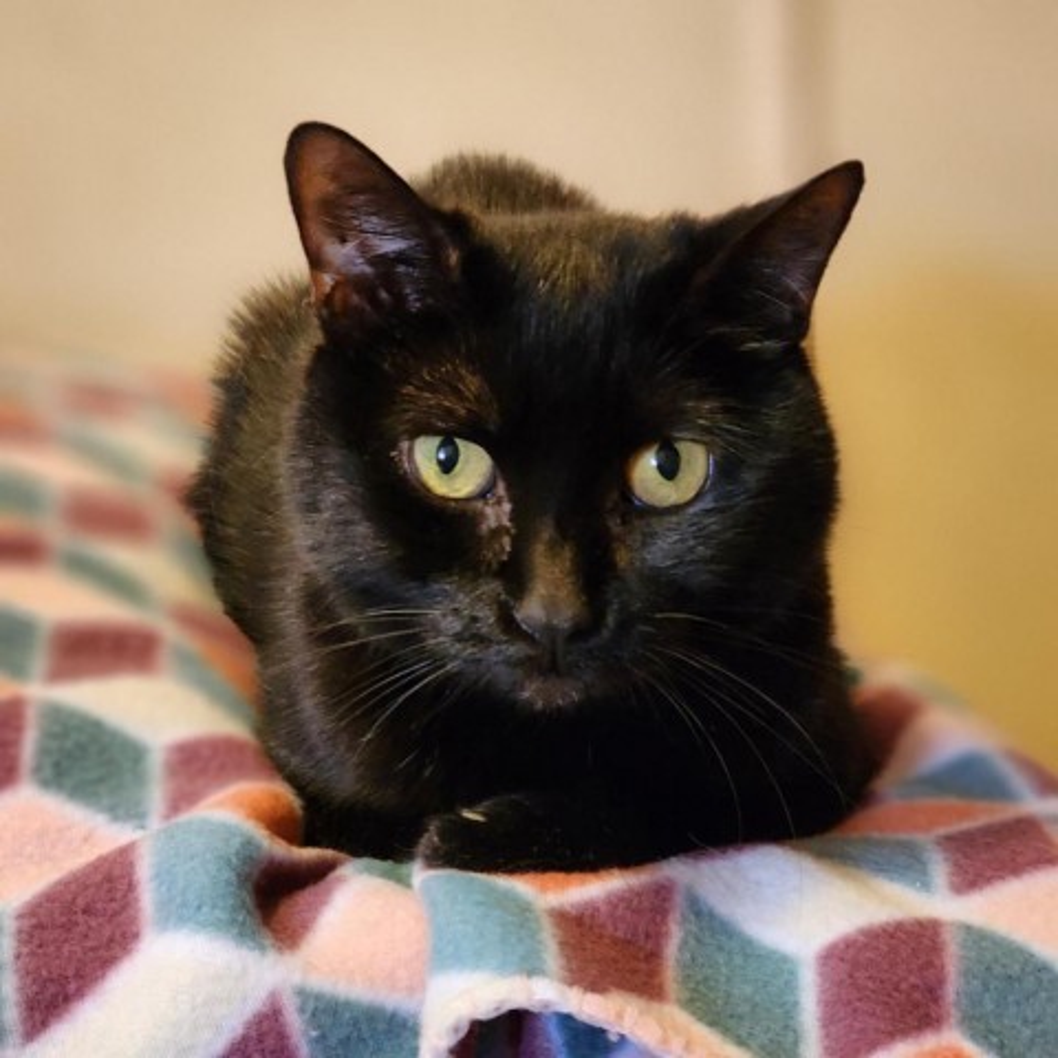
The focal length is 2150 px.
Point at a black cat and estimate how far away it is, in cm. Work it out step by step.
Pixel: (536, 521)
Opposite edges: (437, 170), (635, 858)
Size in the image = √((635 - 437)² + (858 - 170)²) = 716 px
Real size ≈ 17.5 cm
Depth = focal length × real size / size in the image = 2150 × 17.5 / 716 = 52.5 cm
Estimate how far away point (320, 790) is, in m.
0.56
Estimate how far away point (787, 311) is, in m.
0.53
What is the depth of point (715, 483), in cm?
51.6
